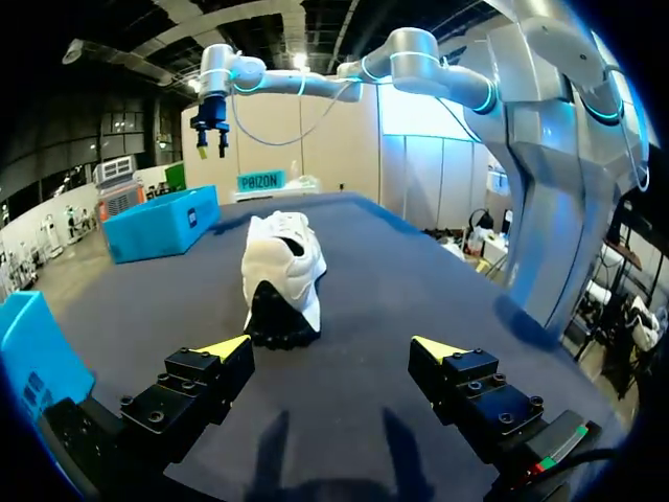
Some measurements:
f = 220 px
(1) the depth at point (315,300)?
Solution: 0.29 m.
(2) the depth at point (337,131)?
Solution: 2.03 m.
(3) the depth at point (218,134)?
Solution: 2.06 m.
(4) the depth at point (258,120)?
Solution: 1.99 m.
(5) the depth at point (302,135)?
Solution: 2.07 m.
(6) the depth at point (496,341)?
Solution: 0.21 m.
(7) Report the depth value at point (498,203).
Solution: 2.25 m.
